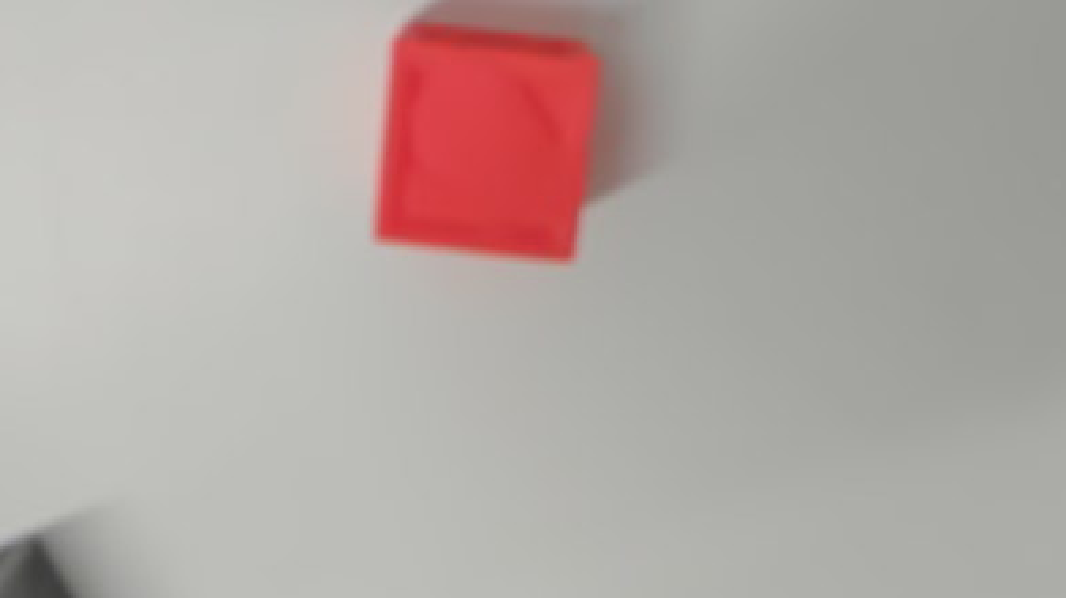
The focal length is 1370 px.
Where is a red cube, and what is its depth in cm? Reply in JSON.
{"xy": [490, 107], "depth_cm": 35.8}
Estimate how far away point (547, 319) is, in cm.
42.2
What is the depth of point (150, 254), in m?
0.417
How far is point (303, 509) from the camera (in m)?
0.440
